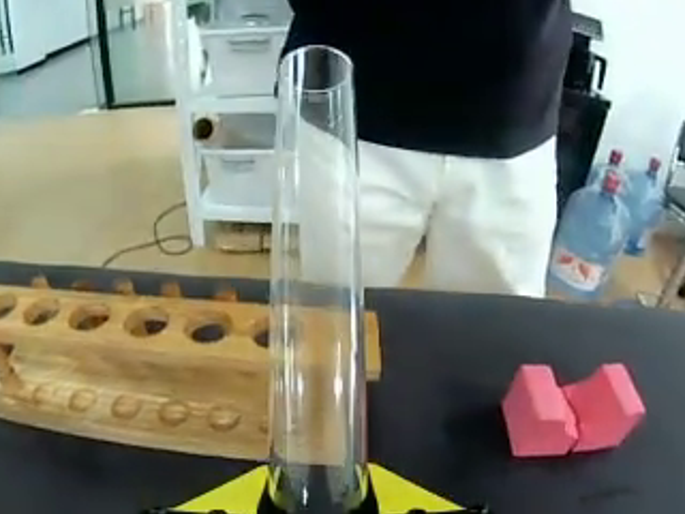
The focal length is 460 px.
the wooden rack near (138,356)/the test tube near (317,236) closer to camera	the test tube
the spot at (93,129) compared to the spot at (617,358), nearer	the spot at (617,358)
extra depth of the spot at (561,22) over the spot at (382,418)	0.175 meters
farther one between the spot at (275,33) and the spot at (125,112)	the spot at (125,112)
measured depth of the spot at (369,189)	0.554 meters
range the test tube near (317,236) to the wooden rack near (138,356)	0.122 meters
